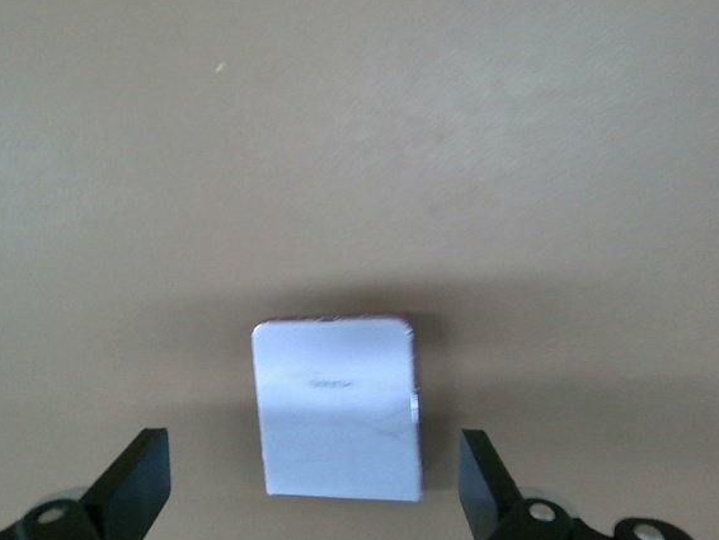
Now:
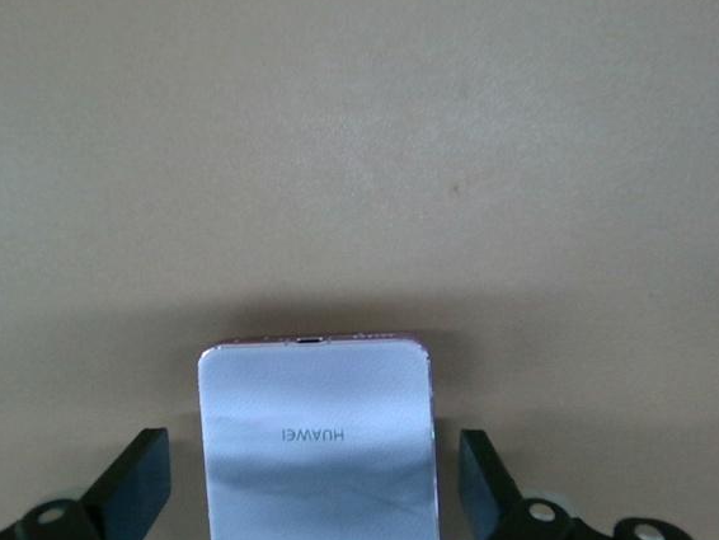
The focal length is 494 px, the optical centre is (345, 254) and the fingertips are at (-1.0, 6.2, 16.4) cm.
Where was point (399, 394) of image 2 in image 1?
[389, 357]
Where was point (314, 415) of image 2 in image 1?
[331, 371]
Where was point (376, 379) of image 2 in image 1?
[373, 346]
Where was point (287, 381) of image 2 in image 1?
[312, 348]
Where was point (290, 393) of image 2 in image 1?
[314, 355]
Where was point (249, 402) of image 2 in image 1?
[287, 361]
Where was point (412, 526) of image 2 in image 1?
[399, 448]
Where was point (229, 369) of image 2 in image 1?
[272, 339]
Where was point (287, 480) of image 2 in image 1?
[313, 415]
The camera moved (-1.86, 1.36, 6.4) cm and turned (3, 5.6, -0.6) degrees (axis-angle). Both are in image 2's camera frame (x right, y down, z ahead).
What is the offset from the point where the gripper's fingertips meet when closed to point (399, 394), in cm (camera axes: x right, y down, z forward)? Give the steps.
Same point in image 1: (389, 357)
Lens distortion: small
Corrected for the turn = (389, 357) rotated by (-3, -5.6, 0.6) degrees = (340, 384)
Disparity in x = 340 - 399 = -59 px
Pixels from centre = 340 - 345 = -5 px
Depth = (focal length × move right - pixels from centre × move ahead) / disparity = (494 × (-1.86) - (-5) × 6.4) / (-59) = (-918.84 - (-32)) / (-59) = -886.84 / (-59) = 15.0 cm
Right of the camera = (x - centre x) × depth / focal length = (399 - 345) × 15.0 / 494 = 1.6 cm
Down from the camera = (y - centre y) × depth / focal length = (394 - 254) × 15.0 / 494 = 4.3 cm
Offset = (right, down, depth) - fingertips = (1.6, 4.3, 15.0) - (-1.0, 6.2, 16.4) = (2.6, -1.9, -1.4) cm
Between the fingers? no
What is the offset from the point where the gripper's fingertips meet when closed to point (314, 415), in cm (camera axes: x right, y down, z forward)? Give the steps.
Same point in image 1: (331, 371)
Lens distortion: small
Corrected for the turn = (331, 371) rotated by (-3, -5.6, 0.6) degrees = (280, 399)
Disparity in x = 280 - 314 = -34 px
Pixels from centre = 280 - 345 = -65 px
Depth = (focal length × move right - pixels from centre × move ahead) / disparity = (494 × (-1.86) - (-65) × 6.4) / (-34) = (-918.84 - (-416)) / (-34) = -502.84 / (-34) = 14.8 cm
Right of the camera = (x - centre x) × depth / focal length = (314 - 345) × 14.8 / 494 = -0.9 cm
Down from the camera = (y - centre y) × depth / focal length = (415 - 254) × 14.8 / 494 = 4.8 cm
Offset = (right, down, depth) - fingertips = (-0.9, 4.8, 14.8) - (-1.0, 6.2, 16.4) = (0.1, -1.4, -1.6) cm
Between the fingers? maybe
